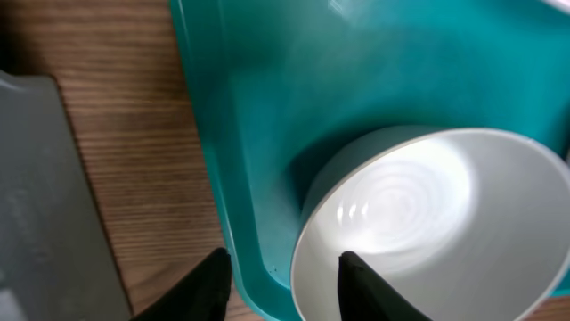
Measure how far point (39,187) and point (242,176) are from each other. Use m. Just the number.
0.085

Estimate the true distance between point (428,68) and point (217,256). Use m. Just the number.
0.124

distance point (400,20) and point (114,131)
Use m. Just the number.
0.142

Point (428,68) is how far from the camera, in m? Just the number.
0.135

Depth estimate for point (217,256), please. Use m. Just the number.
0.085

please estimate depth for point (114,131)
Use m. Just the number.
0.139

